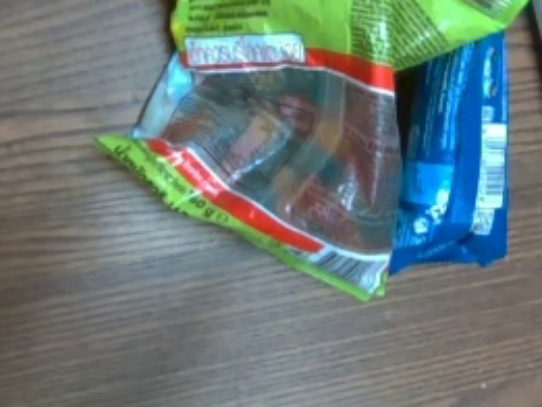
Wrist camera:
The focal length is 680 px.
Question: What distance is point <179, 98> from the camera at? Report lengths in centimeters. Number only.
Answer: 28.3

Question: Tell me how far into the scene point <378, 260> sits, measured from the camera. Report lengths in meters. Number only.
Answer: 0.280

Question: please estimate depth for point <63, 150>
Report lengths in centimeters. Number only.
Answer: 27.9

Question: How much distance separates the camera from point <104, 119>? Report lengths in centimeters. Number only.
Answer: 28.4

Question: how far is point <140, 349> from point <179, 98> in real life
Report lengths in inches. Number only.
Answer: 4.3

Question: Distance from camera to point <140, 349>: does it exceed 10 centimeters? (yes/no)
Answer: Yes

